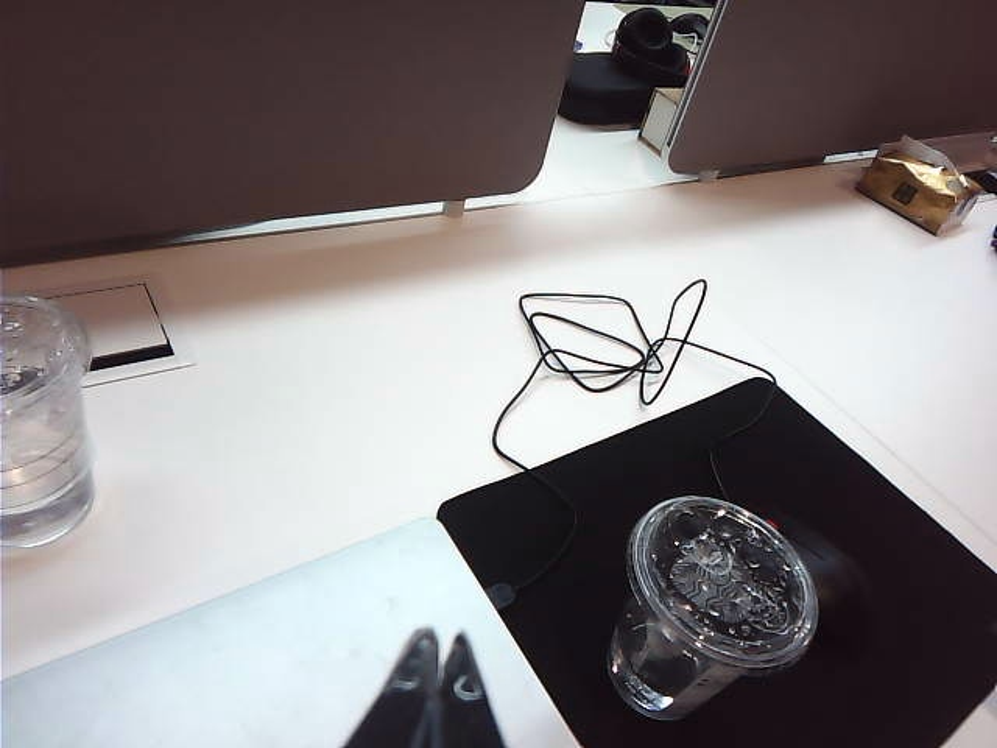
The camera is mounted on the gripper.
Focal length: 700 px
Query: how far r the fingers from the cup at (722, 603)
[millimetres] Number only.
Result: 283
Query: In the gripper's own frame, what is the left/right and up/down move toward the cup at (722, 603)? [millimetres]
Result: right 110, then down 185
